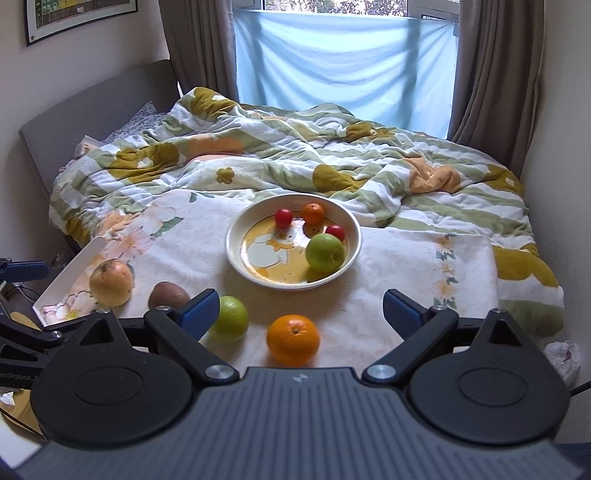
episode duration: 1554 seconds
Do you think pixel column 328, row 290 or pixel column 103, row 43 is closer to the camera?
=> pixel column 328, row 290
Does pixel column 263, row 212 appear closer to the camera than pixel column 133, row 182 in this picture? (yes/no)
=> yes
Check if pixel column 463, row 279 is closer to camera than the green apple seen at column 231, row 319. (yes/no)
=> no
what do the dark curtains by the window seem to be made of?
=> some kind of fabric
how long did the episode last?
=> 1554 seconds
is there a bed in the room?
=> yes, there is
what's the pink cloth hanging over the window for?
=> the cloth over the window is light blue, not pink, and it seems to be covering the lower part of the glass.
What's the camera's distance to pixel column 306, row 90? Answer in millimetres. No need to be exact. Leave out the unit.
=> 1481
